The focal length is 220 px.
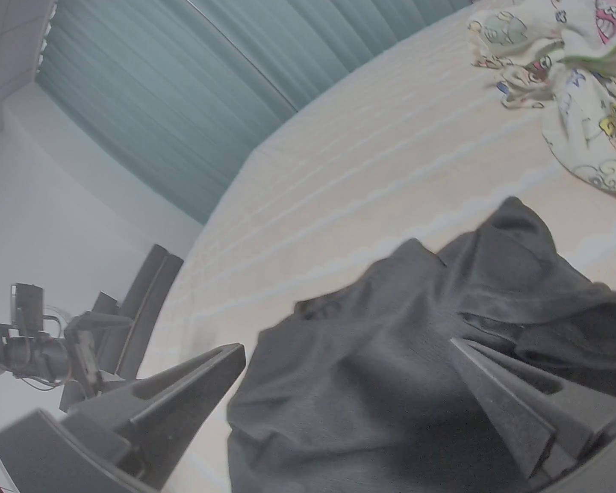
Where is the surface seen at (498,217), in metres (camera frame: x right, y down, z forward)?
(0.120, -0.017, 0.108)

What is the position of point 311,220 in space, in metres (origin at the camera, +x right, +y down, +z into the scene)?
(0.005, -0.036, 0.310)

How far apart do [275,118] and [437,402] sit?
1.684m

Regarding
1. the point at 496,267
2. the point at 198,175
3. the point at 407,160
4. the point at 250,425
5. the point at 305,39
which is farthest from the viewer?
the point at 198,175

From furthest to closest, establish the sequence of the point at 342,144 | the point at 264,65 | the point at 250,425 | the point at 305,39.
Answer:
the point at 264,65
the point at 305,39
the point at 342,144
the point at 250,425

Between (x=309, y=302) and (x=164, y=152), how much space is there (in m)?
2.189

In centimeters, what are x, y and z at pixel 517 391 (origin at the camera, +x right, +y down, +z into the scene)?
(6.0, 4.5, 4.1)

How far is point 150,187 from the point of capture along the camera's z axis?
2.038 metres

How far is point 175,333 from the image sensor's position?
484mm

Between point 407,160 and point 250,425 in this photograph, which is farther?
point 407,160

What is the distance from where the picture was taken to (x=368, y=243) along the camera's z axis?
0.211 metres

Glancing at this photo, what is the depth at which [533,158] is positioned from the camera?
119mm

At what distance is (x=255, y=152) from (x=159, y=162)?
4.207 feet

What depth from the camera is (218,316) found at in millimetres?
359

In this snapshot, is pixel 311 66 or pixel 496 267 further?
pixel 311 66

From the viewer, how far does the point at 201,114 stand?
145.6 cm

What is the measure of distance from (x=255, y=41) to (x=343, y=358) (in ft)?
5.364

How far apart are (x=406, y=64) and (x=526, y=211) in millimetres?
599

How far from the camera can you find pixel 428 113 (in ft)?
0.842

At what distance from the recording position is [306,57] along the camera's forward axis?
1090mm

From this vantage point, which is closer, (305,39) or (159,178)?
(305,39)

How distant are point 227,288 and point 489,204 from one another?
15.64 inches

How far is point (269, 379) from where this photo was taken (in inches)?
6.62
